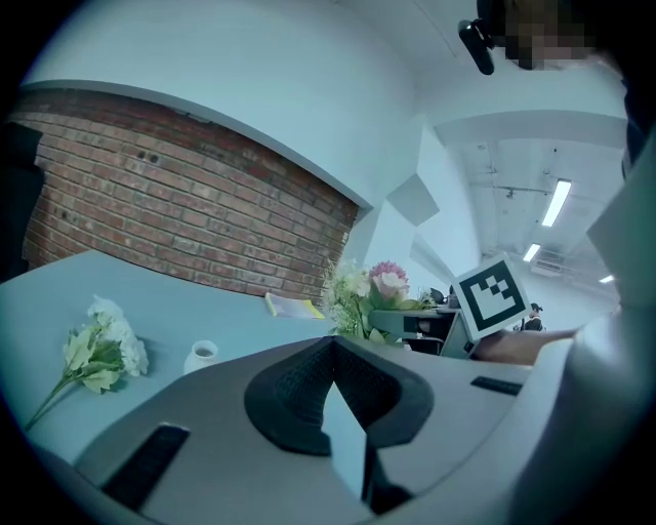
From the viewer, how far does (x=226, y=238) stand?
59.9 centimetres

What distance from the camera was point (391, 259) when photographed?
0.926 meters

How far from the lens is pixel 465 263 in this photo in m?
2.364

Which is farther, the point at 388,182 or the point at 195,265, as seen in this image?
the point at 388,182

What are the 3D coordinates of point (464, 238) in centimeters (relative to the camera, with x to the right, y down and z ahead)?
(218.6, -36.1, 205.0)

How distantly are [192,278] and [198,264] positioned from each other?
0.234 feet

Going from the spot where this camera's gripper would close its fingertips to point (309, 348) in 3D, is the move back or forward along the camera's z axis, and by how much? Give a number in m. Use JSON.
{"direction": "back", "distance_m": 0.022}

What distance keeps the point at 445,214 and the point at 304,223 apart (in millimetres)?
1527

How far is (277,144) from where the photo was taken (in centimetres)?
52.5

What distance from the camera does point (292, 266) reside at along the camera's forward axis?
0.800 meters

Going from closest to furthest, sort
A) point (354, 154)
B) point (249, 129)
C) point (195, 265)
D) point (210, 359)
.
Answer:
point (210, 359) < point (249, 129) < point (195, 265) < point (354, 154)

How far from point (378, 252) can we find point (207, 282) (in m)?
0.876

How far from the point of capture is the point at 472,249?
2.555 metres

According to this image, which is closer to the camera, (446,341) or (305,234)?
(446,341)

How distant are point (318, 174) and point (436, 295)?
199.5 centimetres

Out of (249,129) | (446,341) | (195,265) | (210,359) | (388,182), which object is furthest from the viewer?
(388,182)

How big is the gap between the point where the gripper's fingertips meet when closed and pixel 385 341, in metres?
0.130

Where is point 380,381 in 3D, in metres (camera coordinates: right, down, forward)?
(0.024, 0.059, 0.062)

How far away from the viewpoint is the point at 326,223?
0.859m

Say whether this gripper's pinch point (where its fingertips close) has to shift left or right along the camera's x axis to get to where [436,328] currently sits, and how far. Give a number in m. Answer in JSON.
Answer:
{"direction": "right", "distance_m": 0.115}

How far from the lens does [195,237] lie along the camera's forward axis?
52.4 cm

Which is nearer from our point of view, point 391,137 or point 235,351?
point 235,351

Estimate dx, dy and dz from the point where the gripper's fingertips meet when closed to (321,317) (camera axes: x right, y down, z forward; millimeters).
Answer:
(-53, 227, 626)

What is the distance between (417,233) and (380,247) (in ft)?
1.656

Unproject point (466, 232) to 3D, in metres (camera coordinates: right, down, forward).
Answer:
(2.291, -0.476, 2.091)

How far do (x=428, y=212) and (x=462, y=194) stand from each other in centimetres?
162.9

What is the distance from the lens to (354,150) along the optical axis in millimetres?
700
